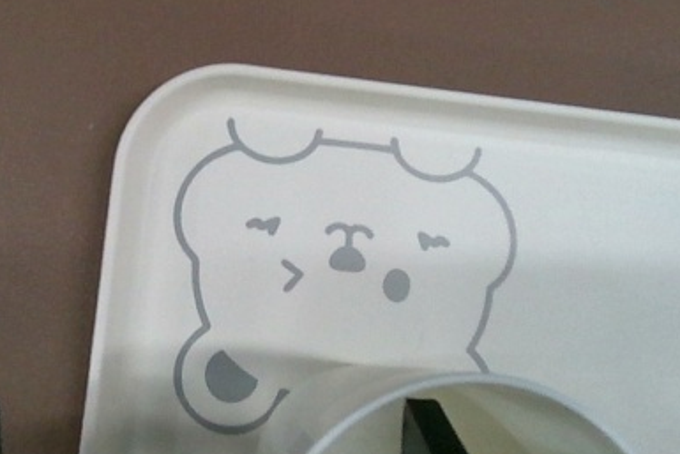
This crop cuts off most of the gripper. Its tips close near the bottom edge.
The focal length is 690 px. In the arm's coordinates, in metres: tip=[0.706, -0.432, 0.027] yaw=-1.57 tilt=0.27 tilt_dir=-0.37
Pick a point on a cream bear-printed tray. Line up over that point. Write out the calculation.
Cream bear-printed tray: at (306, 223)
Where the gripper would land: (198, 414)
Error right in the image ≈ 0.032 m
Error up in the image ≈ 0.053 m
Image right, in the arm's axes = (cos(yaw), sin(yaw)) = (cos(-1.57), sin(-1.57)) = (0.001, -1.000)
Image up, in the arm's axes = (-sin(yaw), cos(yaw)) = (1.000, 0.001)
Move = error right × image right + error up × image up = 0.032 × (0.001, -1.000) + 0.053 × (1.000, 0.001) = (0.053, -0.032) m
Target = tip + move = (0.706, -0.432) + (0.053, -0.032) = (0.759, -0.464) m
Distance to move = √(0.053² + (-0.032)²) = 0.062 m
Lined up before the move (within 0.02 m)? 0.062 ≥ 0.02, so no
